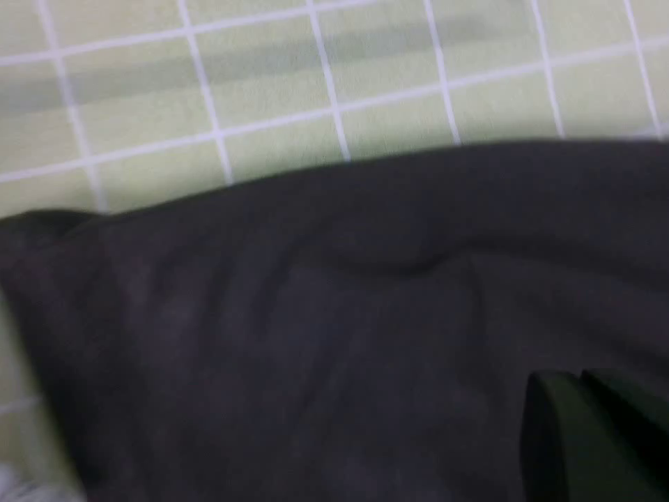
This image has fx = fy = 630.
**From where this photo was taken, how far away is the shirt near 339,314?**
22.7 centimetres

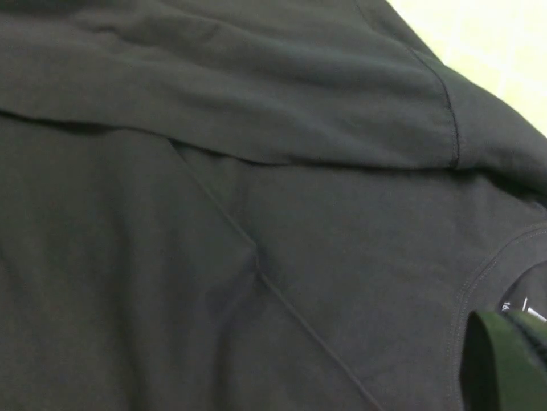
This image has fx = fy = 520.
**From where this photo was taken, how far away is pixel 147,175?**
30.9 centimetres

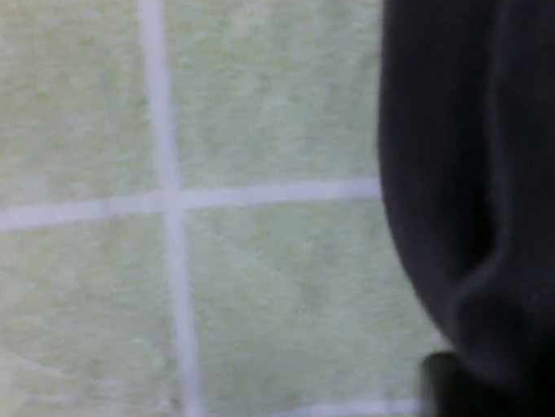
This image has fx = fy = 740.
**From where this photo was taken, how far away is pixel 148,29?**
8.7 centimetres

